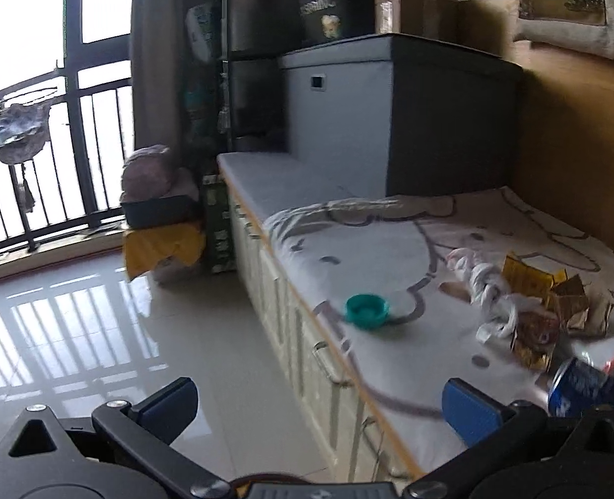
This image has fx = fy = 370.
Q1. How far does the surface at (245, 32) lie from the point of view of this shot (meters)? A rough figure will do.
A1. About 1.16 meters.

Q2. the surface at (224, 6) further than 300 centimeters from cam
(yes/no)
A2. no

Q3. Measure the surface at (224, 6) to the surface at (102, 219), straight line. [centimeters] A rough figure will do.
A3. They're about 139 centimeters apart.

